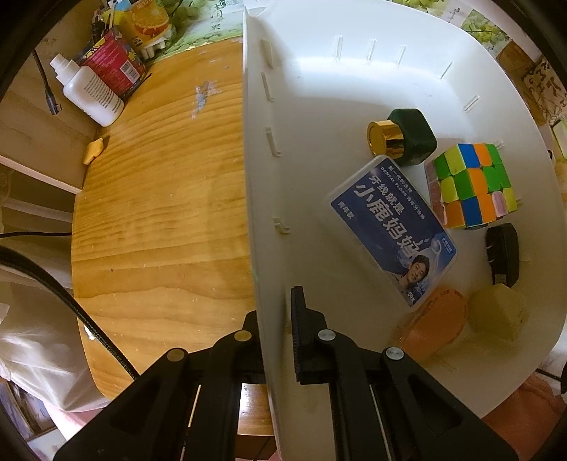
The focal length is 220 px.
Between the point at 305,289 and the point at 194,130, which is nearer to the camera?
the point at 305,289

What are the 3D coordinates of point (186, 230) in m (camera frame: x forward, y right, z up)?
(0.235, -0.113, 0.008)

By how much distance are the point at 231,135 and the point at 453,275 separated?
1.048 feet

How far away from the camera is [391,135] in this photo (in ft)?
0.597

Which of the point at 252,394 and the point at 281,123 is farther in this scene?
the point at 281,123

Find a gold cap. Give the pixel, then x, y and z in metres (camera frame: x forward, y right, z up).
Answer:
(387, 139), at (0.183, 0.103, 0.098)

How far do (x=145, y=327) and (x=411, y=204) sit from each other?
33.3 cm

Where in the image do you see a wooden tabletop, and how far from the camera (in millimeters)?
(160, 195), 243 millimeters

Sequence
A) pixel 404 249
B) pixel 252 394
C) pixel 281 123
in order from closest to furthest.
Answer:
1. pixel 404 249
2. pixel 252 394
3. pixel 281 123

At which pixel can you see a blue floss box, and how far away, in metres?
[393,227], 0.167 metres

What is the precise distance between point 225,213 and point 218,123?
12.7 cm

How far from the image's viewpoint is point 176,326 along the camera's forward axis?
221 millimetres

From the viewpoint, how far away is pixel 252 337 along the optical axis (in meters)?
0.083

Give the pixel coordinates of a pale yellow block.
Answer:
(496,314)

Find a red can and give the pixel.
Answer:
[113,64]

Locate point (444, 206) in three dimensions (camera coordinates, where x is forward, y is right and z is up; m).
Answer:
(0.188, 0.174, 0.034)

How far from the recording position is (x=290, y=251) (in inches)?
8.61

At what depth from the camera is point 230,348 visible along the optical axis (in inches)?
2.89

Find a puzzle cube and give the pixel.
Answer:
[471, 184]

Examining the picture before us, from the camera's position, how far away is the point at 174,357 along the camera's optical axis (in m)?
0.064

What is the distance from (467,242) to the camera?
0.199 m

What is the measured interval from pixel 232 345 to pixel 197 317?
0.172 m

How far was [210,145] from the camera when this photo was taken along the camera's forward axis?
24.7 centimetres
